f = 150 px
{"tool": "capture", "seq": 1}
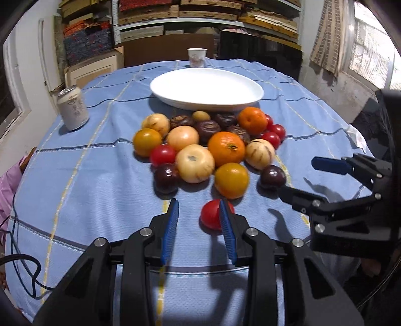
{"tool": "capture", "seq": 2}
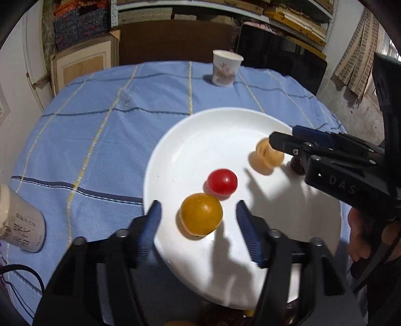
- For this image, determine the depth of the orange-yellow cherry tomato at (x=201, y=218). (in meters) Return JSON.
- {"estimate_m": 0.118}
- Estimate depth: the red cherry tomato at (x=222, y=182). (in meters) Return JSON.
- {"estimate_m": 0.151}
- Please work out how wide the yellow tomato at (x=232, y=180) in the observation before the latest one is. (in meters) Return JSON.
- {"estimate_m": 0.036}
